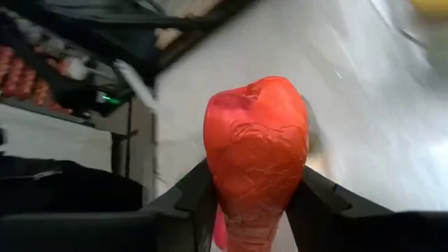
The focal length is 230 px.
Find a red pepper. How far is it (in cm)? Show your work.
Pixel: (256, 150)
Edge pixels: (207, 164), (304, 164)
Span in pixels = 304 − 207 = 97 px
Actual span ≈ 3.3 cm
Depth = focal length × actual span / span in pixels = 230 × 3.3 / 97 = 7.8 cm
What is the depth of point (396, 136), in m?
0.248
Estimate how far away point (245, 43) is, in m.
0.438
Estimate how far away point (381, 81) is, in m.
0.271
